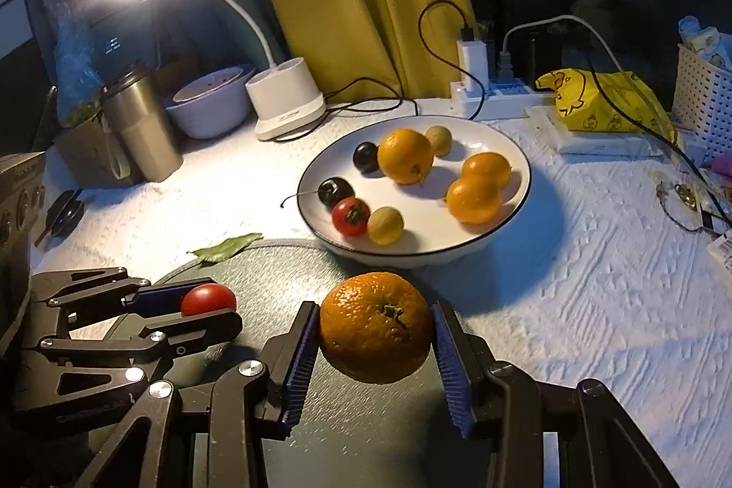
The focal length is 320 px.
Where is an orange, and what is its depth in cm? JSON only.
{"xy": [374, 319], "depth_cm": 10.2}
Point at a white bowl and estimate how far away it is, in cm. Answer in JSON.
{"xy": [215, 104], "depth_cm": 37.7}
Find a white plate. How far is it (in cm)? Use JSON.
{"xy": [435, 238], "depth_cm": 20.9}
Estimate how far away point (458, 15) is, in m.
0.299
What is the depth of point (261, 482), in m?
0.043
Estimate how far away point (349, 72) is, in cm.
40.9
